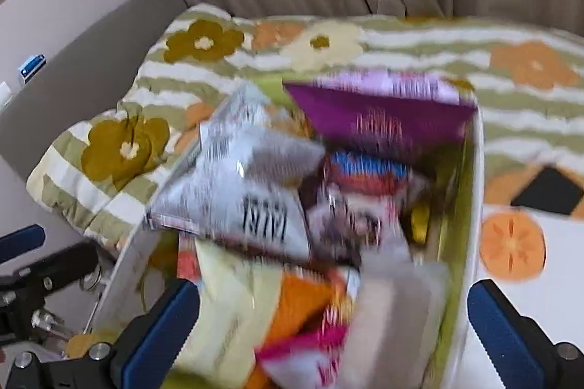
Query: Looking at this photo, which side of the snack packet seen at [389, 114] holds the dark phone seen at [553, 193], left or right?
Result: Right.
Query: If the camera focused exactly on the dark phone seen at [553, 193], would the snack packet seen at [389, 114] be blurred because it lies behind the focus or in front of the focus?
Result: In front of the focus.
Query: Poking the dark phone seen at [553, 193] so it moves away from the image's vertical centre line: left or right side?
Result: Left.
